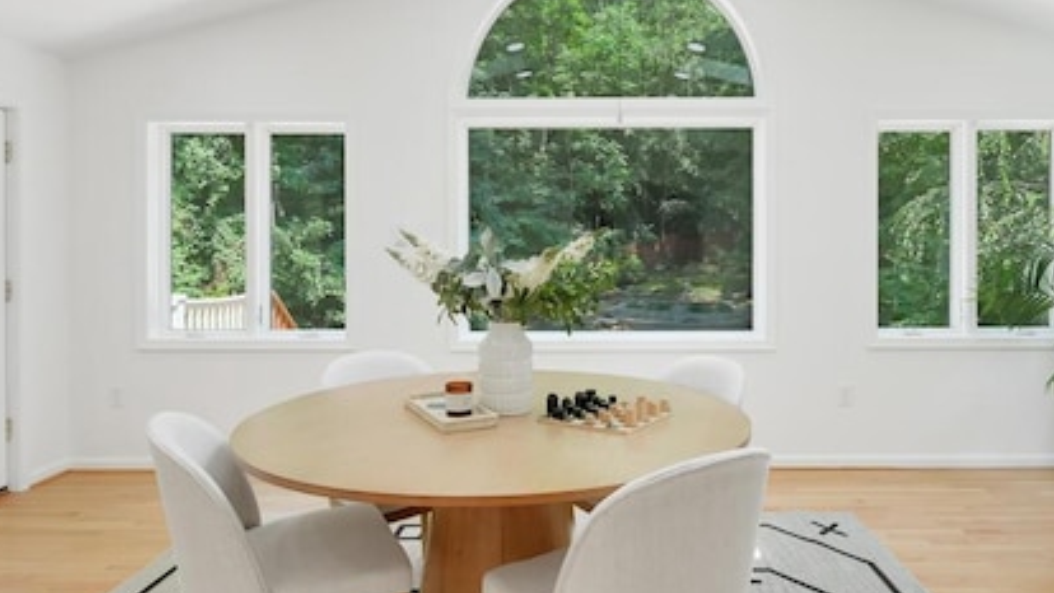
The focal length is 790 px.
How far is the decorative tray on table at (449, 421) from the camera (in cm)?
215.2
